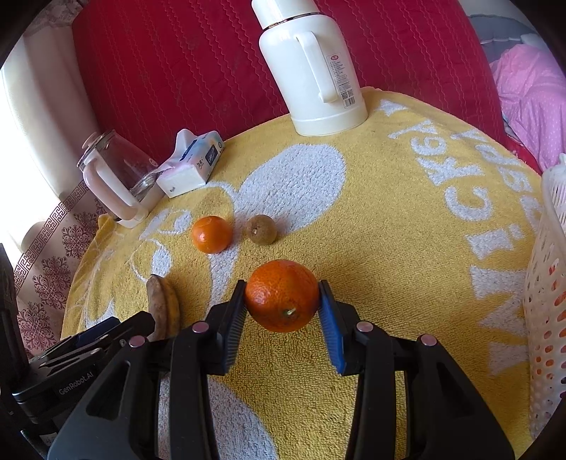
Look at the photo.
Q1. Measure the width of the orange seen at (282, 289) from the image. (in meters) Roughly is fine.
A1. 0.04 m

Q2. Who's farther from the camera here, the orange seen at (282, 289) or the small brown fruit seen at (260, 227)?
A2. the small brown fruit

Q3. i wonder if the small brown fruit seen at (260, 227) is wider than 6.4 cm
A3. no

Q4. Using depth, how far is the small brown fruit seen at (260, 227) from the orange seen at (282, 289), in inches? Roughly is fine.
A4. 3 in

